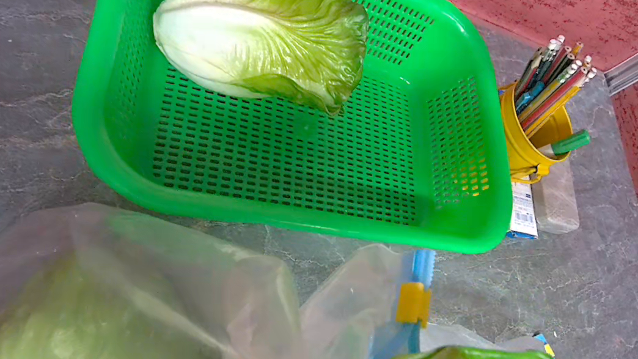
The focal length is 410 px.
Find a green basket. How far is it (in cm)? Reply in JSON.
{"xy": [392, 172], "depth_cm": 47.3}
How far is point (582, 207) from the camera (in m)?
0.63
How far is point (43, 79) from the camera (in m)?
0.34
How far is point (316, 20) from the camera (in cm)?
36.0
